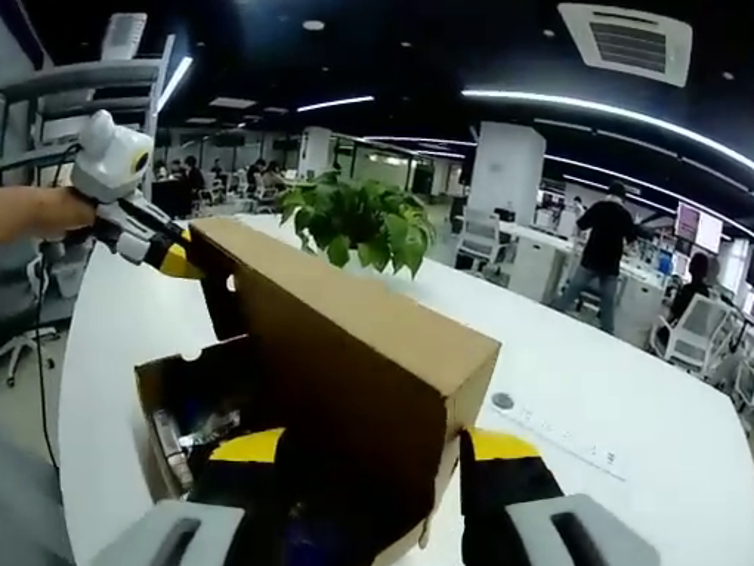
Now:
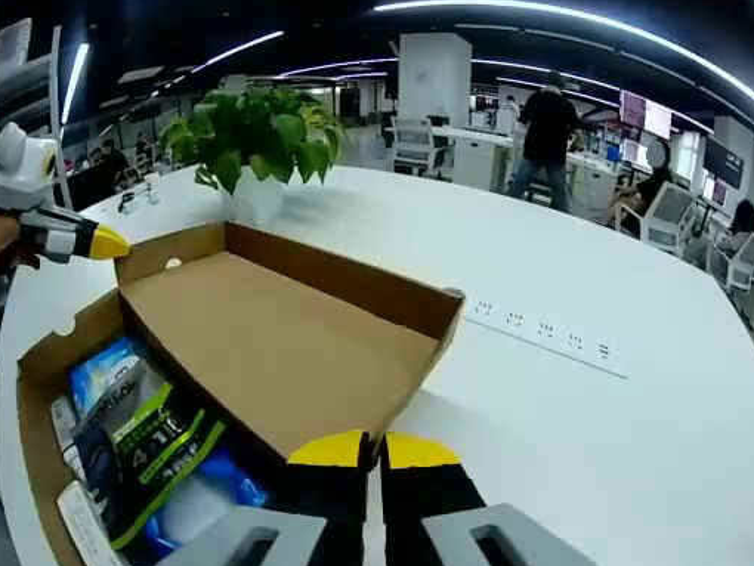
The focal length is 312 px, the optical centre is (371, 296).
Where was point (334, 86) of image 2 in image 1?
[411, 159]
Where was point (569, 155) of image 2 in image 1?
[623, 266]
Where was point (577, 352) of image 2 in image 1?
[589, 456]
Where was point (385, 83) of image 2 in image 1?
[460, 166]
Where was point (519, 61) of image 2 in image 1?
[588, 161]
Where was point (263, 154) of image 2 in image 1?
[369, 244]
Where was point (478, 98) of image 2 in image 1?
[545, 195]
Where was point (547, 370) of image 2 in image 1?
[565, 466]
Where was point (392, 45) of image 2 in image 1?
[472, 130]
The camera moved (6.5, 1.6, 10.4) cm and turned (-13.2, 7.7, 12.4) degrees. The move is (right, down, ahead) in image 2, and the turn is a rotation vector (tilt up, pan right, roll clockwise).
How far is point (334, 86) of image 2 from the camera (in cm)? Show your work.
Same point in image 1: (411, 159)
Lens distortion: too large to triangulate
Depth ≈ 516.5 cm
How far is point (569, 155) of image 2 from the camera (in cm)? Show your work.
Same point in image 1: (623, 266)
Lens distortion: too large to triangulate
Depth ≈ 213.6 cm
